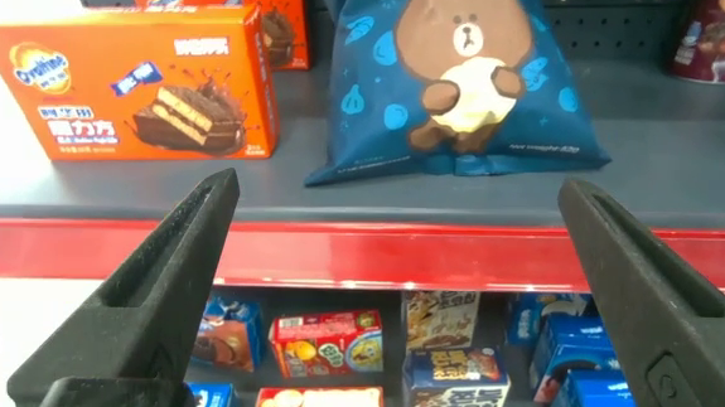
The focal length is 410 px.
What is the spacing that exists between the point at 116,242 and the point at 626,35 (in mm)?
548

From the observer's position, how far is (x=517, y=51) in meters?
0.25

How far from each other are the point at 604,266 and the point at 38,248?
32.8 centimetres

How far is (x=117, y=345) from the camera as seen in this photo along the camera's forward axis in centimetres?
6.8

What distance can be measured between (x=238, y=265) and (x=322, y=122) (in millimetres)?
151

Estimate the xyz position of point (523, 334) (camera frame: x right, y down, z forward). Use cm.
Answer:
(24.6, 19.9, 62.0)

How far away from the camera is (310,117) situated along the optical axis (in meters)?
0.37

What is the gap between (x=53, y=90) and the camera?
11.31 inches

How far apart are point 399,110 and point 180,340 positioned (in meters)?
0.19

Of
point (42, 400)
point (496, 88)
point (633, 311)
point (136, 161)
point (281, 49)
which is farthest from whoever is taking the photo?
point (281, 49)

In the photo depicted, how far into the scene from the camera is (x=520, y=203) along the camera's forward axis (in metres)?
0.27

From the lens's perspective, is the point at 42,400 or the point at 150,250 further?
the point at 150,250

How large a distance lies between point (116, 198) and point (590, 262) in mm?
293

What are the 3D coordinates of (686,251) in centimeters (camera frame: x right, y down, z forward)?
(19.9, 2.9, 24.9)

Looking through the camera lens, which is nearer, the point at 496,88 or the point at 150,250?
the point at 150,250

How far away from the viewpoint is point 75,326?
71 millimetres

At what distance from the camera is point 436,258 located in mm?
257

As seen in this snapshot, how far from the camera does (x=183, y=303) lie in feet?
0.29

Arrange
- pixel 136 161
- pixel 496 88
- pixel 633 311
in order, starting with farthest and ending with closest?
1. pixel 136 161
2. pixel 496 88
3. pixel 633 311

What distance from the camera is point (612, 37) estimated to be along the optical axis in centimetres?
46.9

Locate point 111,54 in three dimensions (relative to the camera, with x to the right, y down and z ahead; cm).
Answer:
(-16.2, -9.6, 26.7)

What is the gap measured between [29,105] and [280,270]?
0.727 feet

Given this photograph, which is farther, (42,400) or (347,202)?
(347,202)
